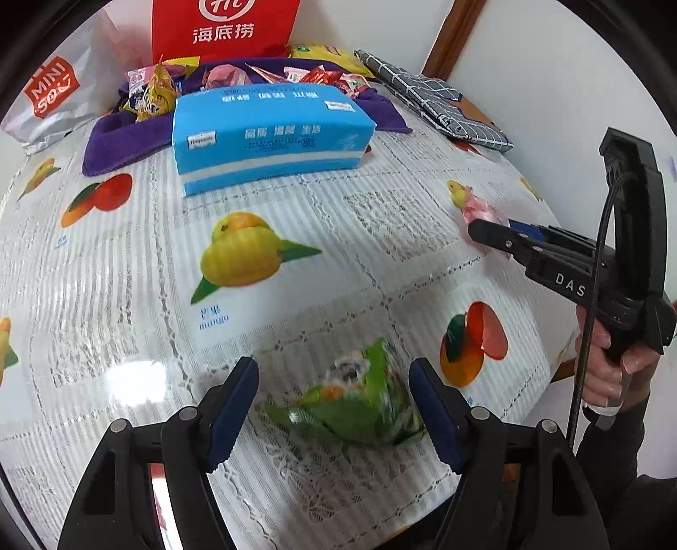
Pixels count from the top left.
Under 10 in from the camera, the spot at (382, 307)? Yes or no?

yes

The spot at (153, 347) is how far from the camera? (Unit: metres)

Somewhere near 0.114 m.

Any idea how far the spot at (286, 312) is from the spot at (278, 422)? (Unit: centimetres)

They're about 6.1 cm apart.

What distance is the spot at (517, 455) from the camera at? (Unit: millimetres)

55 mm from the camera.

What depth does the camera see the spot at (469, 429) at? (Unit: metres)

Estimated at 0.065 m.

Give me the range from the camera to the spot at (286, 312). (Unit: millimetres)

144 mm.

